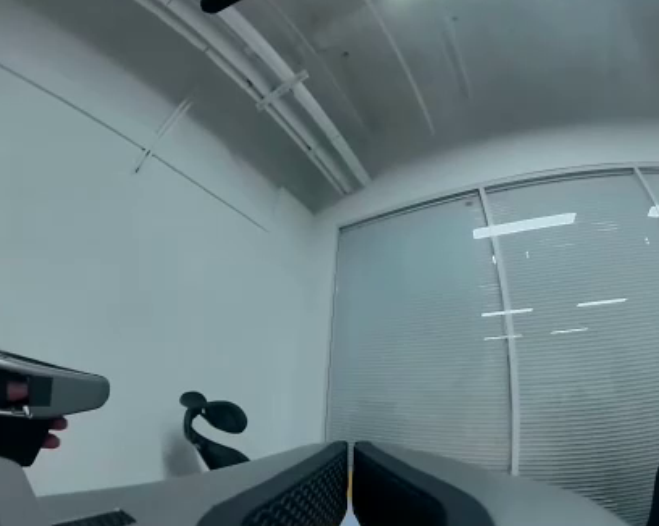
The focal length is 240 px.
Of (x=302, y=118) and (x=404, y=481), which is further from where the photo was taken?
(x=302, y=118)

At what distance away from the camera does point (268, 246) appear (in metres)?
1.684

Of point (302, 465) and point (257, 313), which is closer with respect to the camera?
point (302, 465)

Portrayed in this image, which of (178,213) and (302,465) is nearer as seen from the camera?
(302,465)

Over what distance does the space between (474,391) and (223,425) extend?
1.097 metres

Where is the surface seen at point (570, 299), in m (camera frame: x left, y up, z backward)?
(-1.136, -0.108, -0.835)

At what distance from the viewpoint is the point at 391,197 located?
1.784 meters

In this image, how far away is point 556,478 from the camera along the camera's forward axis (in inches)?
19.54

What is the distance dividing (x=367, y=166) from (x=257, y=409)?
2.035 meters

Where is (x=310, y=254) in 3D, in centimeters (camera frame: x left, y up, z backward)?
(15.2, 7.4, -202.3)

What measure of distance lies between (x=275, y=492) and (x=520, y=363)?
1257 mm

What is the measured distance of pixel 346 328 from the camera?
1527 millimetres

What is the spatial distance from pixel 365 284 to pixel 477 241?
2.429 ft

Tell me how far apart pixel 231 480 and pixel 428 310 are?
1.353 meters

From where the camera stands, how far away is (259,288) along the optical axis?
152.8 centimetres

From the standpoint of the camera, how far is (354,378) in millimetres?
1328

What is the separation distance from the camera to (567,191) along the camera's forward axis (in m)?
1.055

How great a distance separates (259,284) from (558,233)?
175.7cm

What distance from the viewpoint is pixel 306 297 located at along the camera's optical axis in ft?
5.980

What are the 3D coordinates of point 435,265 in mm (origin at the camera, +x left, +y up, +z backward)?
(-616, 2, -1360)

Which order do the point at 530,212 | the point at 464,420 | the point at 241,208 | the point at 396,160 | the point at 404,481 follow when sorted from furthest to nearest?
the point at 396,160, the point at 241,208, the point at 530,212, the point at 464,420, the point at 404,481

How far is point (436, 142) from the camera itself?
5.882ft

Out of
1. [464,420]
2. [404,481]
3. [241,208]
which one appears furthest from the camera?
[241,208]
